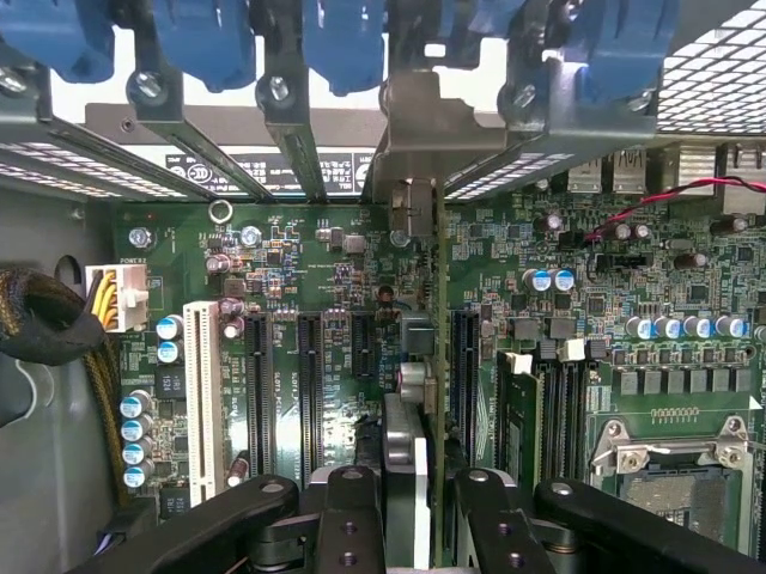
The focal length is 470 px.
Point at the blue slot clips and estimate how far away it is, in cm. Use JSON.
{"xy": [347, 48], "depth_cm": 6.6}
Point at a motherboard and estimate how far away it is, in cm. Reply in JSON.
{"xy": [301, 274], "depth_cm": 18.6}
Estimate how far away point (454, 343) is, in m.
0.19
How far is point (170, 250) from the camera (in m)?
0.18
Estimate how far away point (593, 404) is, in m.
0.20
